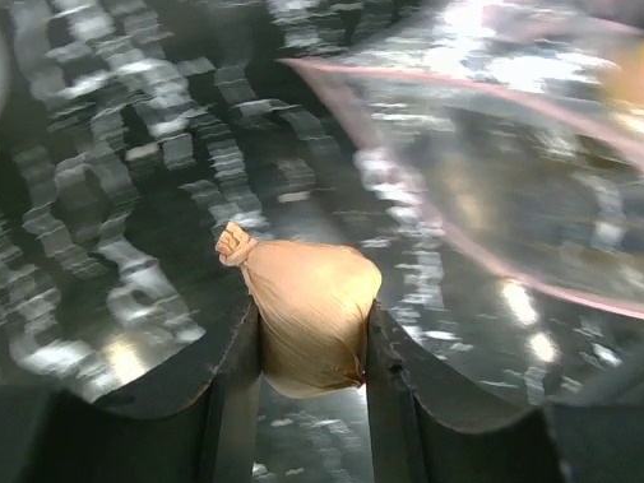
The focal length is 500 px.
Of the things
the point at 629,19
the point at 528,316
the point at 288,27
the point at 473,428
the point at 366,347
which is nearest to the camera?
the point at 473,428

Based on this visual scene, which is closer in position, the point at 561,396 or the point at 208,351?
the point at 208,351

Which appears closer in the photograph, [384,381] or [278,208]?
[384,381]

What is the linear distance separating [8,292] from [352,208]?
0.649 ft

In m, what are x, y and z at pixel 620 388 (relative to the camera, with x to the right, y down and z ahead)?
(0.205, 0.101, 0.338)

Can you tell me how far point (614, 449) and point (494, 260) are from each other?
30.1cm

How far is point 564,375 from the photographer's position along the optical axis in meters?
0.329

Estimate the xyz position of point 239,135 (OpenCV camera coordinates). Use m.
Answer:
(-0.049, -0.062, 0.294)

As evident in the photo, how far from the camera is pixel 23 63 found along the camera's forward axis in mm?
273

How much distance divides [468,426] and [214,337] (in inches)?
2.44

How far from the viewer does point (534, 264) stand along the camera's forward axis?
329mm

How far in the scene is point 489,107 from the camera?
329 millimetres

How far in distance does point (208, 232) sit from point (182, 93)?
8.2cm

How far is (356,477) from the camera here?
0.973 feet

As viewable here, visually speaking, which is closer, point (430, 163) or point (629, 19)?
point (430, 163)

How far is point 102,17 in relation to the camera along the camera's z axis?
28.3cm

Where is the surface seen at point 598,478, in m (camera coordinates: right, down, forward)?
(0.021, 0.018, 0.038)

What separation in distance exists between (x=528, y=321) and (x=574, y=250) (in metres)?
0.055

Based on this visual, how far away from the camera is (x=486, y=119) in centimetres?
32.8

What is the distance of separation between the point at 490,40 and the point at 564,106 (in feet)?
0.226

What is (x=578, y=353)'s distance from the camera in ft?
1.091

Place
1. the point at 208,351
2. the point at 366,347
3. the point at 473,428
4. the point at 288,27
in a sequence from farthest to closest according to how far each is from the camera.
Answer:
1. the point at 288,27
2. the point at 366,347
3. the point at 208,351
4. the point at 473,428

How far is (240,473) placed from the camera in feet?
0.326
